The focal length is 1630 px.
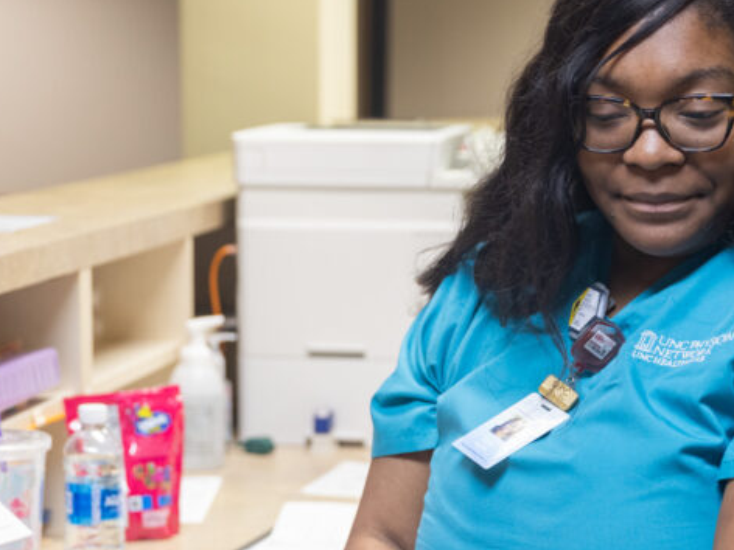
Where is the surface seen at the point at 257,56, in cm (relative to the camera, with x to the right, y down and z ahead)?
(-28, -56, 421)

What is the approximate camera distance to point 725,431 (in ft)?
4.31

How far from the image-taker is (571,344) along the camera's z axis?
1.43 m

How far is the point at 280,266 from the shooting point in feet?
8.94

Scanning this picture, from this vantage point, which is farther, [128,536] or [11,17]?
[11,17]

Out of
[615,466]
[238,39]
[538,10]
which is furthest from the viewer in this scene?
[538,10]

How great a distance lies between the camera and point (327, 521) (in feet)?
7.10

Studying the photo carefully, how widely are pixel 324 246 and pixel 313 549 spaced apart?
77 cm

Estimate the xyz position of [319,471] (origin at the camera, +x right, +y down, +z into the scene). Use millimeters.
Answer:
(-74, 305, 2511)

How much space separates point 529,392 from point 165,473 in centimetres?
82

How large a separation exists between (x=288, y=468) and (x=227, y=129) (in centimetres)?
186

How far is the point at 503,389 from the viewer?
143cm

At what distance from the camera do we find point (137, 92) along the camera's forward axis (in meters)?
7.46

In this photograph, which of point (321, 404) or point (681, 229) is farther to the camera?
point (321, 404)

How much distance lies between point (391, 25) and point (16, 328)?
5790mm

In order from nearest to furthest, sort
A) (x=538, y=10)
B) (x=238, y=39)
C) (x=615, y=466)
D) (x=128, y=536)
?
1. (x=615, y=466)
2. (x=128, y=536)
3. (x=238, y=39)
4. (x=538, y=10)

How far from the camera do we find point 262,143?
8.97ft

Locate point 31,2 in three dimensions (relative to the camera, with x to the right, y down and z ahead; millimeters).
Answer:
(-1517, -1232, 7483)

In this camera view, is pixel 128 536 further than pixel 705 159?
Yes

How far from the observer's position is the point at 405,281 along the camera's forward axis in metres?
2.69

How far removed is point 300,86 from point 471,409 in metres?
2.84

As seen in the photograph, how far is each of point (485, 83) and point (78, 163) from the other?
6.35 ft

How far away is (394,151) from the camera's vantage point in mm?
2708
